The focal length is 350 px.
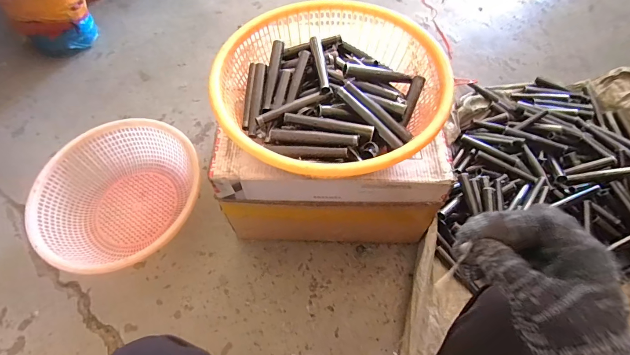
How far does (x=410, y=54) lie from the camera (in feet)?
2.227

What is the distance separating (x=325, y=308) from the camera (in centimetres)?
80.0

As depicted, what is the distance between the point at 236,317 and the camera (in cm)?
78.8

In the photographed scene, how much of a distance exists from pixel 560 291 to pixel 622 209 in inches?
32.65

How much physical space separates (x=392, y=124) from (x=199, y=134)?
664mm

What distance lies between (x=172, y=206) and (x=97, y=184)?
0.747ft

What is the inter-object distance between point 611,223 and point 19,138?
1.614m

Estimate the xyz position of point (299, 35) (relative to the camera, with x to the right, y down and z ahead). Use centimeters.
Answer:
(-3.4, -29.9, 72.3)

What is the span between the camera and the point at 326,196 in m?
0.679

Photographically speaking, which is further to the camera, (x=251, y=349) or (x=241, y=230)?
(x=241, y=230)

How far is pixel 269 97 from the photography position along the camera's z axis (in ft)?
2.068

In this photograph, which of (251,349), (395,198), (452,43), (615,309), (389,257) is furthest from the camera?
(452,43)

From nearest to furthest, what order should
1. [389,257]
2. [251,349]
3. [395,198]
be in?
[395,198], [251,349], [389,257]

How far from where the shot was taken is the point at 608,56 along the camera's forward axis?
121.2 cm

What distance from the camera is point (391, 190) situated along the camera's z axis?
65.7cm

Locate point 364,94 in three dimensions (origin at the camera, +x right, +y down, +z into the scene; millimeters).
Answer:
(86, -146, 611)

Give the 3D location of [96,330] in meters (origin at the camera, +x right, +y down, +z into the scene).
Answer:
(-0.496, 0.345, 0.767)

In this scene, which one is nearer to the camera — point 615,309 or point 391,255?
point 615,309

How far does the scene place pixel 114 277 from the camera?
826 mm

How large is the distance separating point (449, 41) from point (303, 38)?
730 mm

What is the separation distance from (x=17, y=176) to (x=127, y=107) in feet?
1.186

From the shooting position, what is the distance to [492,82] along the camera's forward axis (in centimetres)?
115.1
